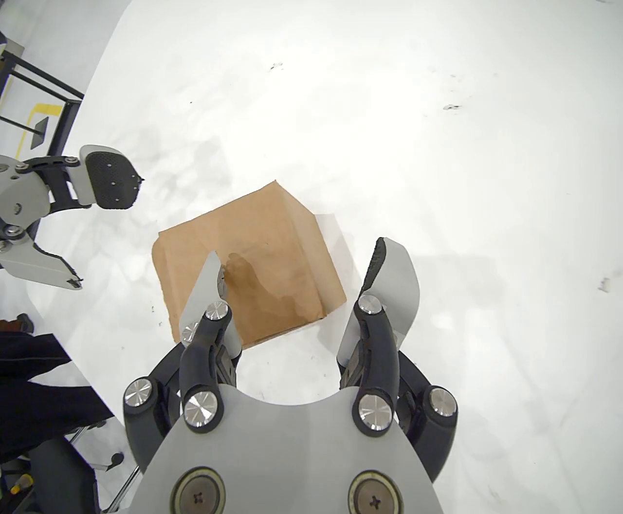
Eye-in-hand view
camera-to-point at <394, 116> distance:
18.9 cm
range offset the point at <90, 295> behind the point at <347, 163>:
12.1 cm
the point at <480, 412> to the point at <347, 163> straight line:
21.0 cm
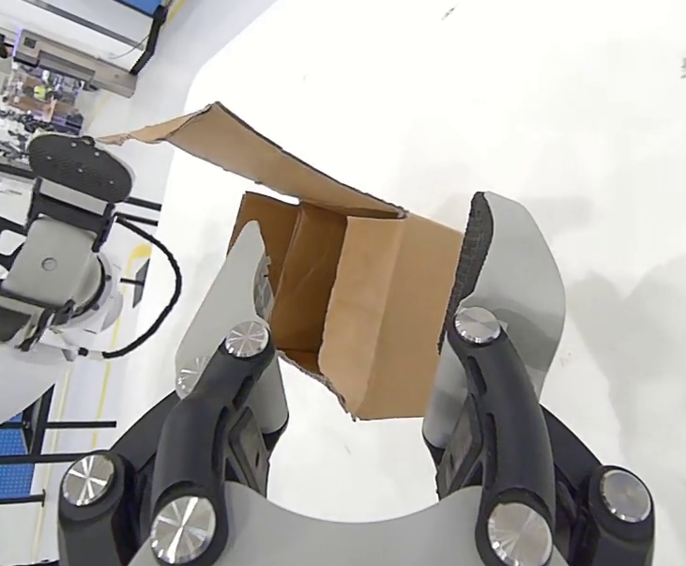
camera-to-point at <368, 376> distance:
17.0 cm
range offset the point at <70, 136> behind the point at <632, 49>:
8.3 cm
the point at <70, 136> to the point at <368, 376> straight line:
22.6 cm
